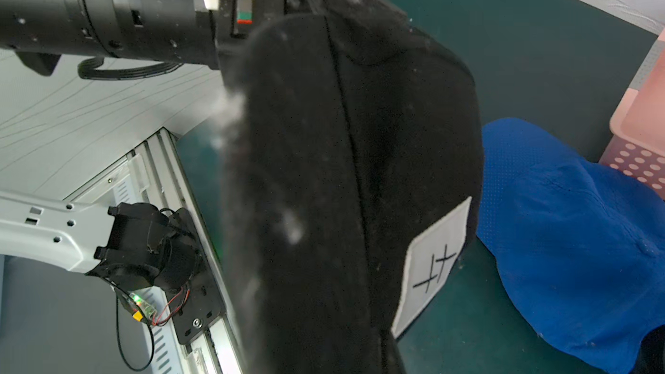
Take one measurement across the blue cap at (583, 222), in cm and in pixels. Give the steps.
Actual span ≈ 18.6 cm
Edges: (530, 323), (612, 169)
Span in the image = √((612 - 530)² + (323 - 169)²) = 174 px
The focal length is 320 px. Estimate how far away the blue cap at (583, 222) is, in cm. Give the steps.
Distance = focal length × actual span / span in the image = 320 × 18.6 / 174 = 34.2 cm
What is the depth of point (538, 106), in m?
0.49
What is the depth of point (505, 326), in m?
0.37
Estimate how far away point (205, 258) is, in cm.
49.7
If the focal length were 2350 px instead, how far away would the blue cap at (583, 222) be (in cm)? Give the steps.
Distance = focal length × actual span / span in the image = 2350 × 18.6 / 174 = 251.2 cm
